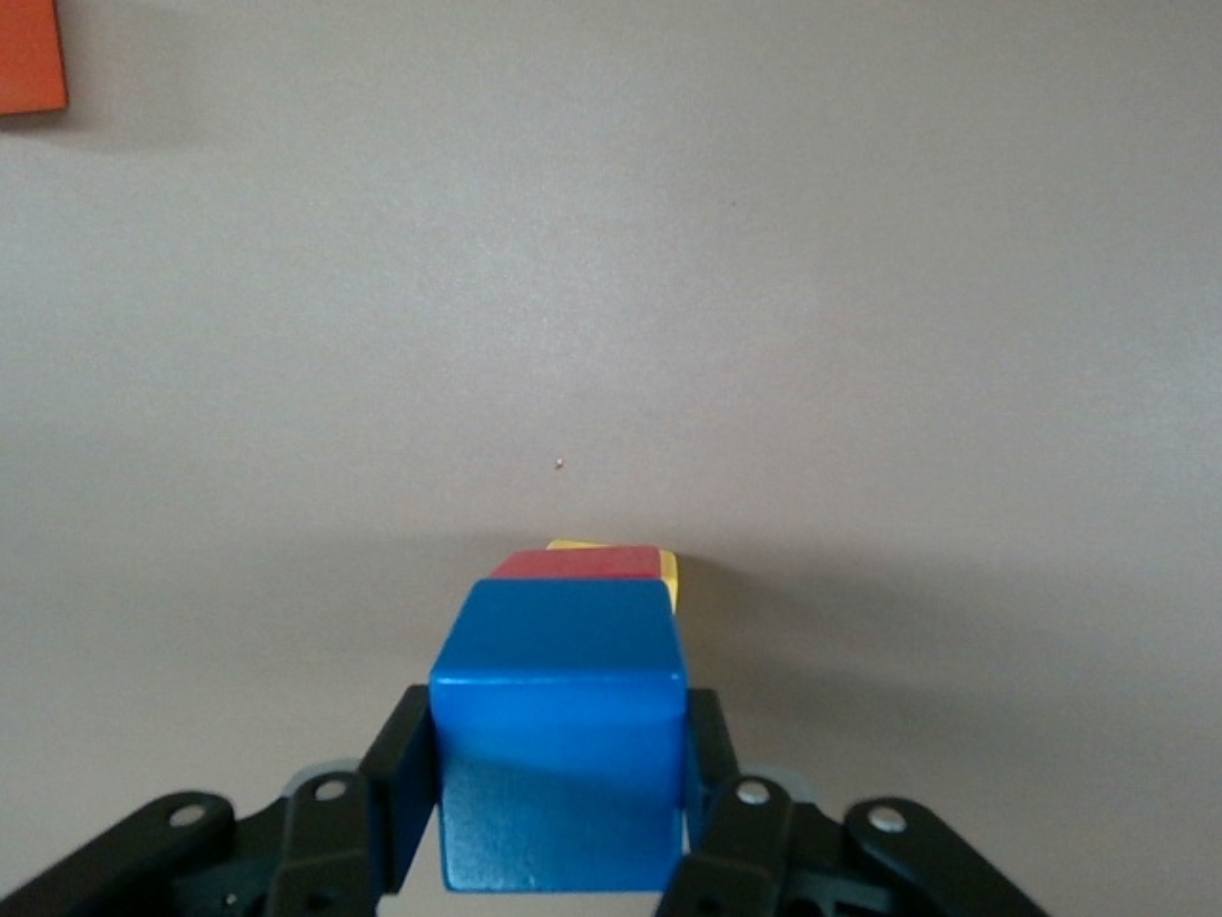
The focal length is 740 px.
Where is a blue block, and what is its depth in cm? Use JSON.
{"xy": [558, 734], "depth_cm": 13.9}
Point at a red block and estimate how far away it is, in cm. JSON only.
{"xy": [577, 562], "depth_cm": 23.2}
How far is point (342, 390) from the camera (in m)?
0.297
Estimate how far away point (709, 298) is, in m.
0.286
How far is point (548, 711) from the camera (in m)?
0.138
